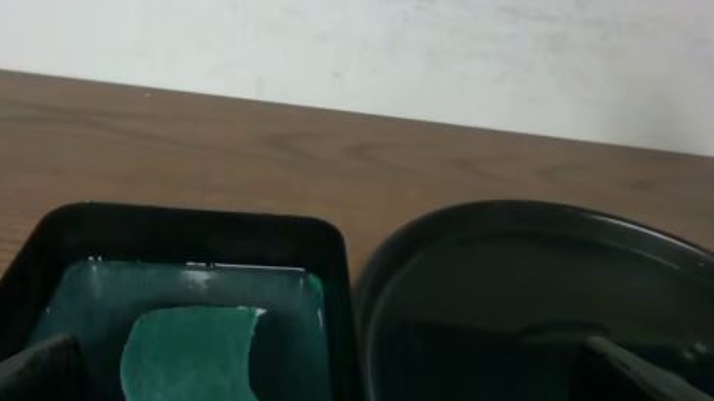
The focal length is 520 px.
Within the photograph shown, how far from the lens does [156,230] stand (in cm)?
33.4

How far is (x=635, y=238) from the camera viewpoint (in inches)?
17.53

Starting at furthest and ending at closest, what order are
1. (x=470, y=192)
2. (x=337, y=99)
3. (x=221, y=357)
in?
1. (x=337, y=99)
2. (x=470, y=192)
3. (x=221, y=357)

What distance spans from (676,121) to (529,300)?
0.422m

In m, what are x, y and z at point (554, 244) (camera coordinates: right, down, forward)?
(0.162, 0.036, 0.434)

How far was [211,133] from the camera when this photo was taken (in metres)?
0.506

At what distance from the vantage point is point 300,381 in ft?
0.935

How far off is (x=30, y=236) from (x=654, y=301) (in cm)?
43.0

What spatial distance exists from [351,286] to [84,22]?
43.1cm

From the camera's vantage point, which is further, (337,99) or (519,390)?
(337,99)

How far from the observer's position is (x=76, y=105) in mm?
517

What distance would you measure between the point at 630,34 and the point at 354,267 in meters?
0.438

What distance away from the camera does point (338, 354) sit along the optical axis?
0.990 feet

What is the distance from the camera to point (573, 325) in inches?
14.04

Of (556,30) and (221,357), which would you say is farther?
(556,30)

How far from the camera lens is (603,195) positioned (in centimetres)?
53.3

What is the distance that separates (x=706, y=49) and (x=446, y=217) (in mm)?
423

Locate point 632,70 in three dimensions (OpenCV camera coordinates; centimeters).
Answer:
(31.8, -15.1, 60.5)

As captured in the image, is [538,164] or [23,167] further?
[538,164]

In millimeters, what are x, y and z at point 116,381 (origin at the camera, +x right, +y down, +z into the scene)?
(-125, 94, 264)

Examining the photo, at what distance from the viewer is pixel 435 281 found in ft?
1.215

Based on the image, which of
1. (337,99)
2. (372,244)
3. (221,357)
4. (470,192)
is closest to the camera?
(221,357)

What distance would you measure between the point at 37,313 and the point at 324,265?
17.7 centimetres
